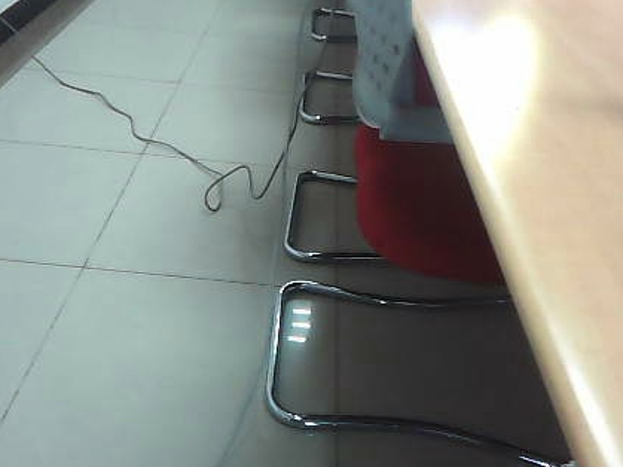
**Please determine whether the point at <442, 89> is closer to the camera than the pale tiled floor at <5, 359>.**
yes

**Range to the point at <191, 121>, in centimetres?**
231.4 centimetres

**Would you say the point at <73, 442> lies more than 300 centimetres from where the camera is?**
no

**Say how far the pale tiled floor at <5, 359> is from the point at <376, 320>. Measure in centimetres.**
79.2 centimetres

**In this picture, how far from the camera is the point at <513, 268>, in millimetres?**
377 millimetres

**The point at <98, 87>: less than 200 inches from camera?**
yes

